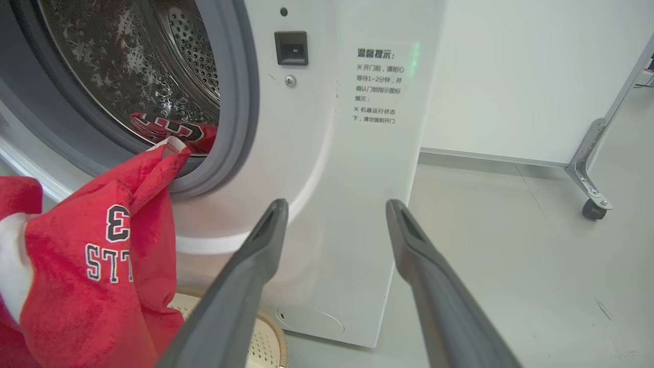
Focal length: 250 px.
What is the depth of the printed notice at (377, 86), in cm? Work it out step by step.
Real size ≈ 4.6 cm
Endpoints: (376, 124), (380, 46)
Size in the image = √((380 - 376)² + (124 - 46)²) = 78 px
Depth = focal length · real size / size in the image = 250 · 4.6 / 78 = 14.7 cm
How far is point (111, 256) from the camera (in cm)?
17.3
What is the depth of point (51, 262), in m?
0.158
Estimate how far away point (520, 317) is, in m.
0.458
